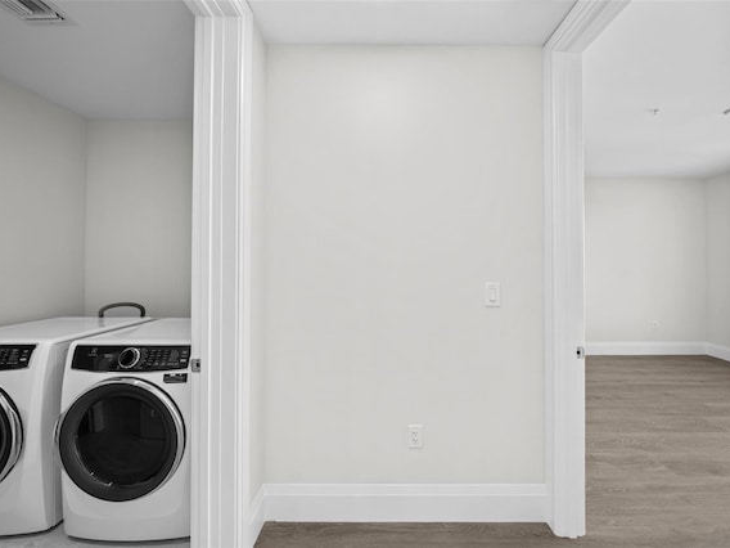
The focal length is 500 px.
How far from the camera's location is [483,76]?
98.6 inches

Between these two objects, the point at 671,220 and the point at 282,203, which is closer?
the point at 282,203

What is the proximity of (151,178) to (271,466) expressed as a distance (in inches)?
87.8

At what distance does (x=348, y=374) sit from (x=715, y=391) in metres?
4.39

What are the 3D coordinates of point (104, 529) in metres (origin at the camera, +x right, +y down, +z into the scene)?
(-1.17, 1.15, 2.29)

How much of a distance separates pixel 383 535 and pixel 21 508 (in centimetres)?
166

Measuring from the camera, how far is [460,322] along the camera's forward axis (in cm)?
251

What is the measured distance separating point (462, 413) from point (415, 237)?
91cm

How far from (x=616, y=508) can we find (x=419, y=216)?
1.80m

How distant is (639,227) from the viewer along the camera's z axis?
7.07 meters

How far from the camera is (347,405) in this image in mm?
2505

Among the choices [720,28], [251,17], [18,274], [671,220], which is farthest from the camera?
[671,220]

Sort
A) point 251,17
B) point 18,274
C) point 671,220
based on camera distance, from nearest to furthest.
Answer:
point 251,17
point 18,274
point 671,220

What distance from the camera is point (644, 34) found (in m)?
2.69

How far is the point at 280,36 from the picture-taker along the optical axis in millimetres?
2422

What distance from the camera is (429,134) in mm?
2517

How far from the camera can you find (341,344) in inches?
98.8

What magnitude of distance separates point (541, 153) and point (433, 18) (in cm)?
83

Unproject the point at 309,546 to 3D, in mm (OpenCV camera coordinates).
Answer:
(-248, 1210, 2247)

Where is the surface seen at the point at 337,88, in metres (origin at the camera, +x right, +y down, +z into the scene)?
(-0.14, -0.93, 2.51)

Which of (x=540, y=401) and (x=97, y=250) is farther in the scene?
(x=97, y=250)

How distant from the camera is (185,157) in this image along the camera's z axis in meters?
3.60

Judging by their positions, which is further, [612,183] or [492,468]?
[612,183]
